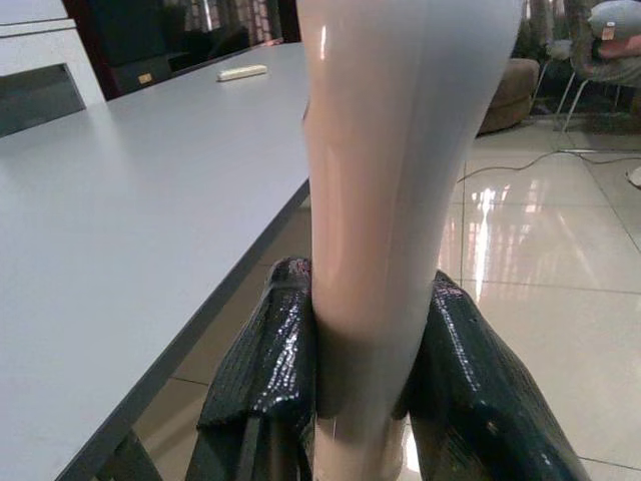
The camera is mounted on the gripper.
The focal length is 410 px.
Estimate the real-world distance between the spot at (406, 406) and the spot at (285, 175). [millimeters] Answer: 333 mm
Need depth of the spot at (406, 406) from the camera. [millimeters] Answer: 71 mm
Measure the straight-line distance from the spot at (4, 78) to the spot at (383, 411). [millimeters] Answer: 977 mm
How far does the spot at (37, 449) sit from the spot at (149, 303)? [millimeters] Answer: 93 mm
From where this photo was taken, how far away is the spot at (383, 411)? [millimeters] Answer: 72 mm
